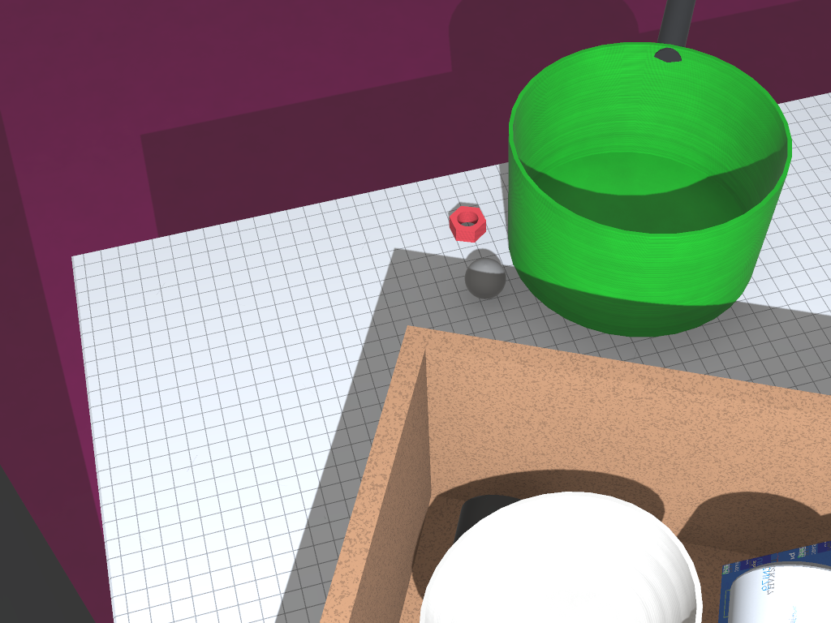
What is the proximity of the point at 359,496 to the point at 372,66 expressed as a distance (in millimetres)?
1963

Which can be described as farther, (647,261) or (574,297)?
(574,297)

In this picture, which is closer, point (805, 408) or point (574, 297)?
point (805, 408)

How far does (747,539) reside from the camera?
74.3 cm

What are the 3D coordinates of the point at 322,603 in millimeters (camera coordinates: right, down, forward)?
(-59, 186, 750)

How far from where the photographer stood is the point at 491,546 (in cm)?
68.7

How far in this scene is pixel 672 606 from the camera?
635 millimetres

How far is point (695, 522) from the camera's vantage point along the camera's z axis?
0.74 m

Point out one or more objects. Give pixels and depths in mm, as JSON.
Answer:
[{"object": "nut", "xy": [467, 216], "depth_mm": 942}, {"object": "pot", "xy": [643, 174], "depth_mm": 969}]

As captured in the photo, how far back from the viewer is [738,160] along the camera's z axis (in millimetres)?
922

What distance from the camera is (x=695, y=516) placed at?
2.415ft

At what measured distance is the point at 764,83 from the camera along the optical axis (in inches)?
94.37

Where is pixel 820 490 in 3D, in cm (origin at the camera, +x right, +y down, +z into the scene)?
(23.4, 10.4, 68.2)

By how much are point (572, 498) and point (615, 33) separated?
6.513 feet

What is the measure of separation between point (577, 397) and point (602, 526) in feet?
0.26

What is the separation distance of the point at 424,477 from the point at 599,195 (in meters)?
0.33

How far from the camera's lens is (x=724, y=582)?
705mm

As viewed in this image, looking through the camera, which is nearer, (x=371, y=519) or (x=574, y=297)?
(x=371, y=519)
